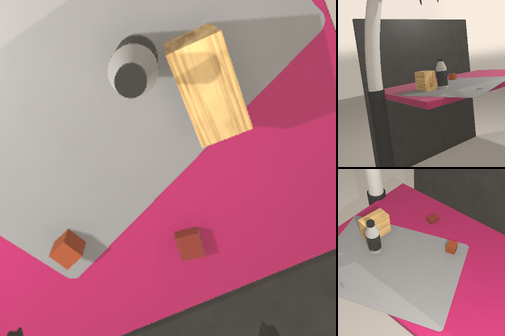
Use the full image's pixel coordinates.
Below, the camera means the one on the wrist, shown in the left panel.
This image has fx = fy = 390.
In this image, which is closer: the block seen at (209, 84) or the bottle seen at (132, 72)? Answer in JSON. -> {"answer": "bottle"}
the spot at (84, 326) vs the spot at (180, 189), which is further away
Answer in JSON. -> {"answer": "spot at (84, 326)"}
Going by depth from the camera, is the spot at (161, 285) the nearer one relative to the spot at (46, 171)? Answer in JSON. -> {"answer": false}
